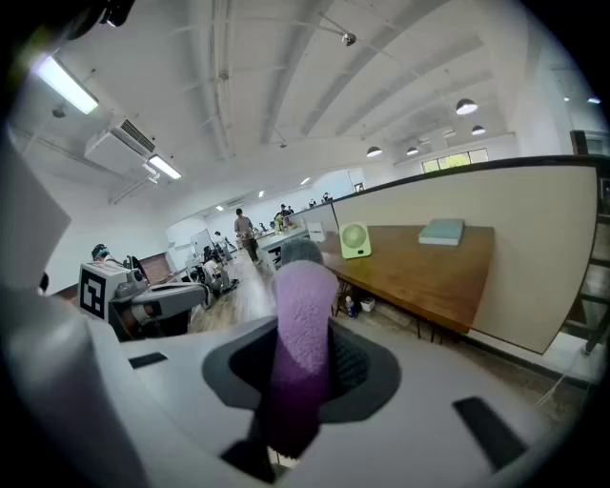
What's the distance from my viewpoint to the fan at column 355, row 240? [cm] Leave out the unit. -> 63.8
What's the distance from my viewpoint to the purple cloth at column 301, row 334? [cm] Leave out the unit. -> 7.7
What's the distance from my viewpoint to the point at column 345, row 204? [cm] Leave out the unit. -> 127.3
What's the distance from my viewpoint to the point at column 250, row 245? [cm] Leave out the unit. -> 315.2
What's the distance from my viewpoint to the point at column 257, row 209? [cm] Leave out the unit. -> 508.5
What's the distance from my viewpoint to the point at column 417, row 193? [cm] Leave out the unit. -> 66.2
